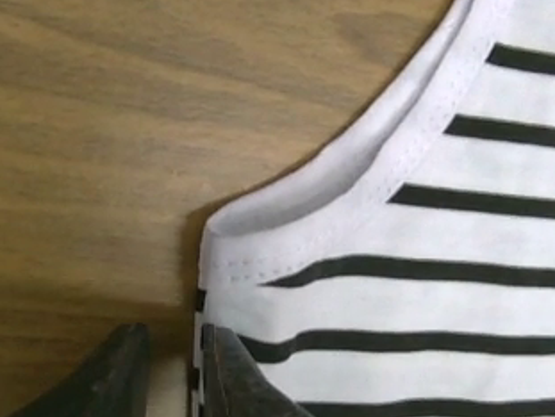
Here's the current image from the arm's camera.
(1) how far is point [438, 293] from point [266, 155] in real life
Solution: 5.7 cm
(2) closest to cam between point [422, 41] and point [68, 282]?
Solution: point [68, 282]
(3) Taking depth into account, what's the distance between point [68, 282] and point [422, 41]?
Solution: 9.7 cm
